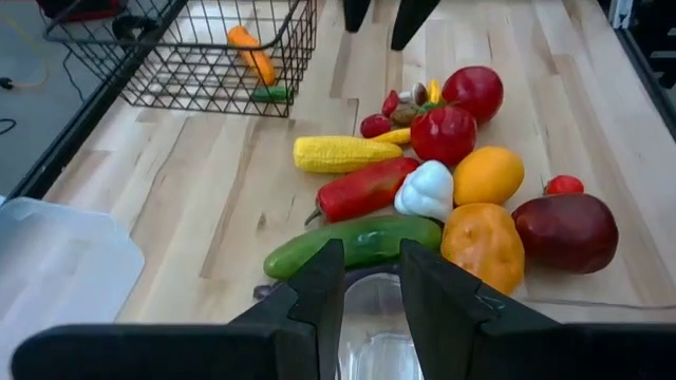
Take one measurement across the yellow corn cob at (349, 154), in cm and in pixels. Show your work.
True size ≈ 11.7 cm
Endpoints: (294, 154), (401, 154)
Size in the image = 401 − 294 = 107 px
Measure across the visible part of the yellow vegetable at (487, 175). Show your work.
True size ≈ 6.6 cm
Endpoints: (454, 176), (524, 174)
Size in the image = √((524 − 454)² + (176 − 174)²) = 70 px
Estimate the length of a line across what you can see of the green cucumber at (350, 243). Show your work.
True size ≈ 16.2 cm
Endpoints: (265, 258), (440, 229)
Size in the image = √((440 − 265)² + (258 − 229)²) = 177 px
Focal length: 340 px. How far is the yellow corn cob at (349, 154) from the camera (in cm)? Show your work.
Distance from the camera = focal length × true size / size in the image = 340 × 11.7 / 107 = 37.2 cm
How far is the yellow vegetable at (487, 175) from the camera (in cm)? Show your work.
Distance from the camera = focal length × true size / size in the image = 340 × 6.6 / 70 = 32.1 cm
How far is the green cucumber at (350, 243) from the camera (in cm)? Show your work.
Distance from the camera = focal length × true size / size in the image = 340 × 16.2 / 177 = 31.1 cm
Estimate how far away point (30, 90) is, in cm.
195.1
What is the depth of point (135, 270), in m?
0.34
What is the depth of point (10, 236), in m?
0.33
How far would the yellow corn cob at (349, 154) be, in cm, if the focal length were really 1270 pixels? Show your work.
Distance from the camera = focal length × true size / size in the image = 1270 × 11.7 / 107 = 138.9 cm
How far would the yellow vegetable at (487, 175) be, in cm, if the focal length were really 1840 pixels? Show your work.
Distance from the camera = focal length × true size / size in the image = 1840 × 6.6 / 70 = 173.5 cm
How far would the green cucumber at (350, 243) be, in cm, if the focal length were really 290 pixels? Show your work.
Distance from the camera = focal length × true size / size in the image = 290 × 16.2 / 177 = 26.5 cm
